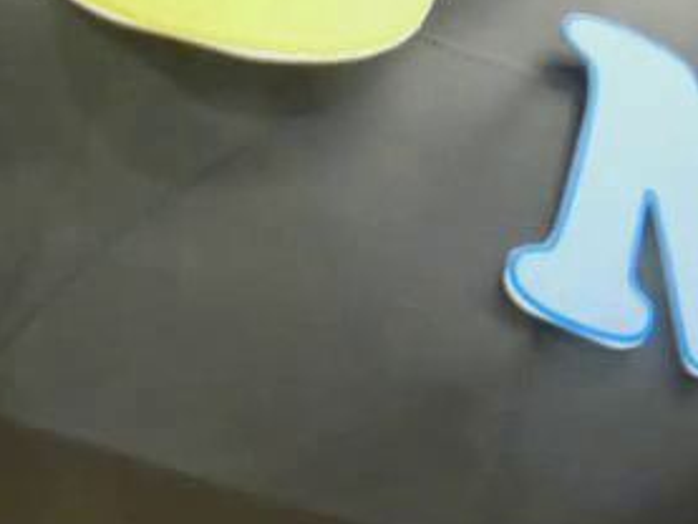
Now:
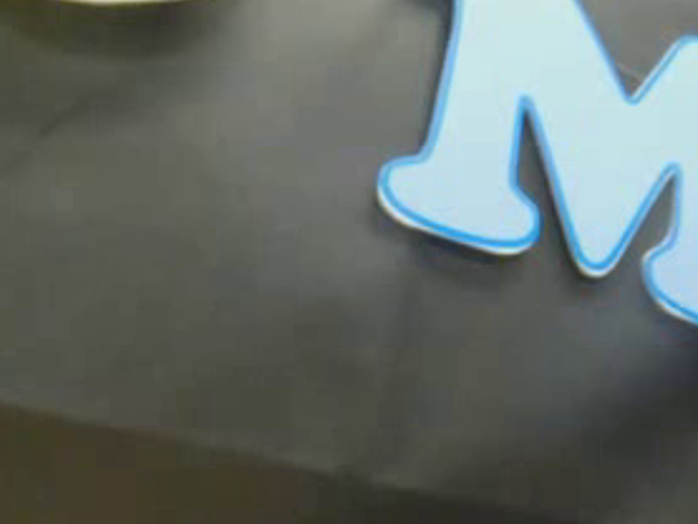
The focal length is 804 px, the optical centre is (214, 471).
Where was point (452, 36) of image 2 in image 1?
[584, 123]
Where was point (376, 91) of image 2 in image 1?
[508, 173]
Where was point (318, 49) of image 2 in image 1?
[455, 123]
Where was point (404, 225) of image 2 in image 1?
[526, 312]
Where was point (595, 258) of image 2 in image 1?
out of view
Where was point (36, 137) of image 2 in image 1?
[180, 188]
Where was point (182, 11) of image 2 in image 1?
[330, 74]
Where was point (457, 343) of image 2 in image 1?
[563, 429]
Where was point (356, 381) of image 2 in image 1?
[465, 459]
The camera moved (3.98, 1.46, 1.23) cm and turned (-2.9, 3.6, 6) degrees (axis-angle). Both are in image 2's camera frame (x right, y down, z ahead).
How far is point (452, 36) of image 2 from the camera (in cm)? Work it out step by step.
In image 1: (584, 123)
Lens distortion: too large to triangulate
Depth ≈ 51.6 cm
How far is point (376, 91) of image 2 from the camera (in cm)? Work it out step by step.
In image 1: (508, 173)
Lens distortion: too large to triangulate
Depth ≈ 51.0 cm
